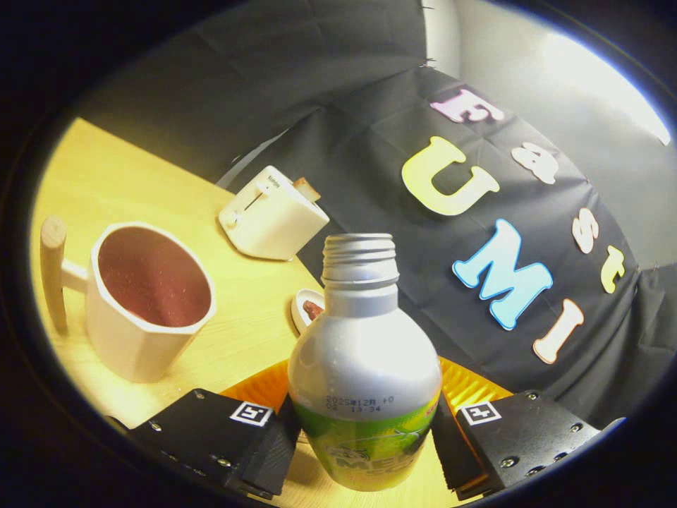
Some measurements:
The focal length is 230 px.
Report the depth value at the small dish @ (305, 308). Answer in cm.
Around 41.2 cm.
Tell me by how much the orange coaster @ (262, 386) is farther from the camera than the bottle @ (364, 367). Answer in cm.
Around 2.1 cm.
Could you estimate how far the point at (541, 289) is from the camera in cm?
Around 54.2 cm.
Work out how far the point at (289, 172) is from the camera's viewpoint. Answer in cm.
Around 80.3 cm.
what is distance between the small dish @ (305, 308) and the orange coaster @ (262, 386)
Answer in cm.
Around 32.5 cm.
